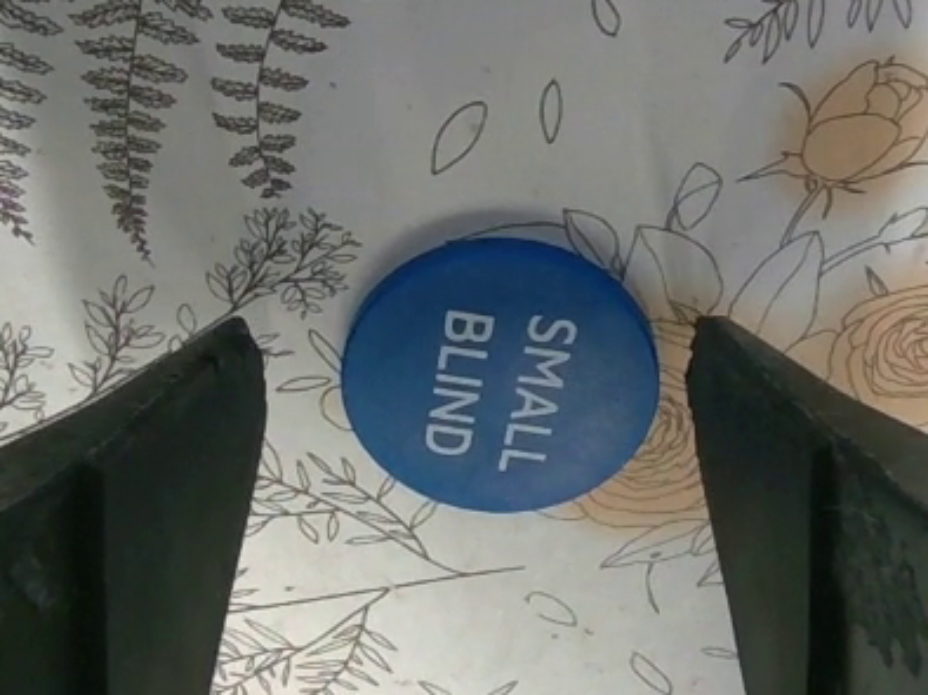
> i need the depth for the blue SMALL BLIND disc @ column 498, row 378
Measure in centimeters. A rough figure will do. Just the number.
15
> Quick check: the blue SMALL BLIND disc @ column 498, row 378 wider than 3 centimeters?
Yes.
